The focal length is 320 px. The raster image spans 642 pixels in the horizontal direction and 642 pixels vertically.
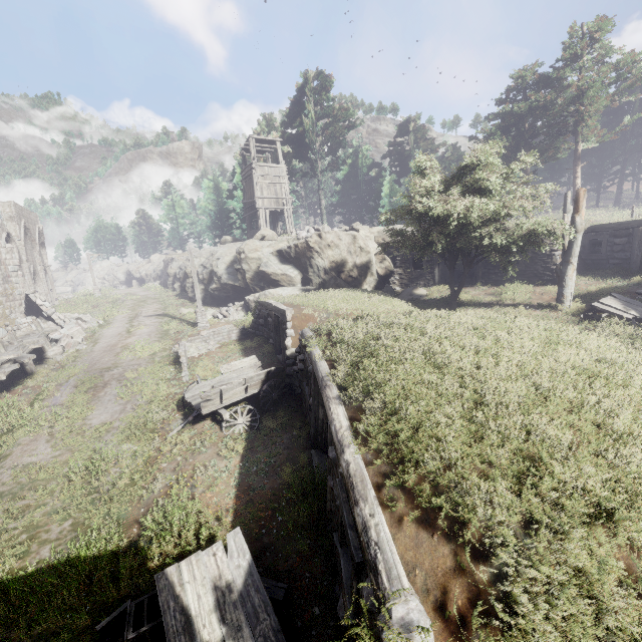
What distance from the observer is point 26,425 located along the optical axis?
10.1m

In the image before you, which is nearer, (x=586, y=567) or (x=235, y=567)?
(x=586, y=567)

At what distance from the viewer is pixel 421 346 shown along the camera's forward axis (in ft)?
21.8

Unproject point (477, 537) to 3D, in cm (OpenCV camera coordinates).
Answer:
(154, 212, 314)

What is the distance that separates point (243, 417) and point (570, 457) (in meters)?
8.58

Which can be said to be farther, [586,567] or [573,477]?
[573,477]

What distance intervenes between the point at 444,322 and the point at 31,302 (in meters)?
25.8

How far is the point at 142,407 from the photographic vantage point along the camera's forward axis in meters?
11.3

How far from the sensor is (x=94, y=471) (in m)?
8.02

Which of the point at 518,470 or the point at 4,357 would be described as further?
the point at 4,357

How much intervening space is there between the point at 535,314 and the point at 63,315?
92.3 ft

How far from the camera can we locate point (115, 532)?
22.6 feet

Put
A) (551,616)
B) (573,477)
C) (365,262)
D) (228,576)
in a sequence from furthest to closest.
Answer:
(365,262) → (228,576) → (573,477) → (551,616)

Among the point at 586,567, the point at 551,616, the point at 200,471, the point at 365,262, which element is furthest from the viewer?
the point at 365,262

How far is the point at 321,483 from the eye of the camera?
678cm

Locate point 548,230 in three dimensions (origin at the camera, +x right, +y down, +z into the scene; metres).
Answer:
(8.85, -3.54, 12.51)

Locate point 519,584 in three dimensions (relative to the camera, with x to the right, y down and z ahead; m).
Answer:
(1.77, 2.36, 2.87)

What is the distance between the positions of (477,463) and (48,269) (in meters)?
42.6

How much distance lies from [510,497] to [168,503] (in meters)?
6.74

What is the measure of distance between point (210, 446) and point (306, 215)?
4547 centimetres

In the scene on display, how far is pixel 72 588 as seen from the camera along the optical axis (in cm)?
531

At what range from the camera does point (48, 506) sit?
7.58 m

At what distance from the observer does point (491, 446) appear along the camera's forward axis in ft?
13.0
